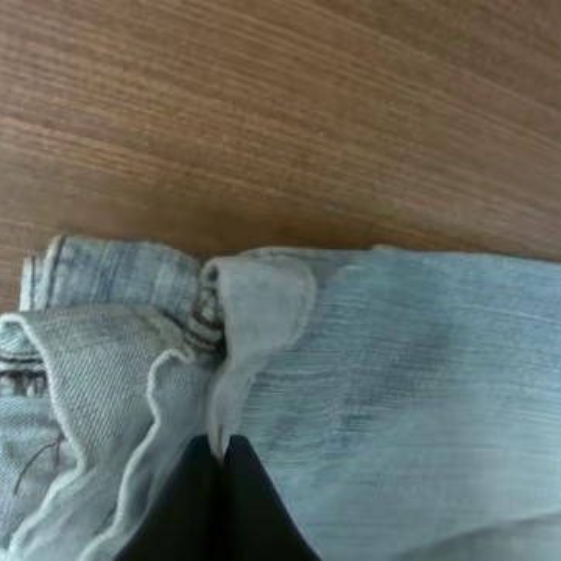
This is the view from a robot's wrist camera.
Only counting the approach direction, the denim at (429, 379) is forward of the fingertip plane by 90 mm.
The sideways correction needed to align the end effector with the denim at (429, 379) is 81 mm to the right.
